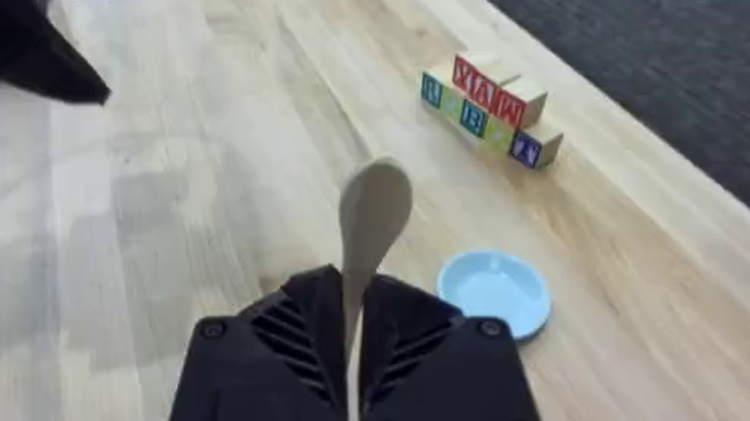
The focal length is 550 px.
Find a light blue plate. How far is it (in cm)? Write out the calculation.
Position in the image: (488, 281)
Opposite edges: (445, 265), (549, 313)
Apparent span = sqrt((549 - 445)**2 + (313 - 265)**2) = 115 px
True span ~ 7.8 cm
Depth = focal length * true span / apparent span = 550 * 7.8 / 115 = 37.3 cm
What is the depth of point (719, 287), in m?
0.407
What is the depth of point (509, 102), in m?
0.481
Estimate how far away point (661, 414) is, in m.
0.339
